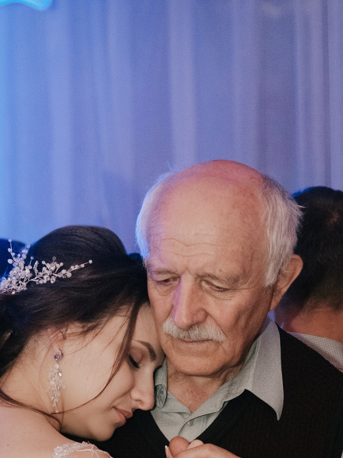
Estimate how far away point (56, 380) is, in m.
2.02
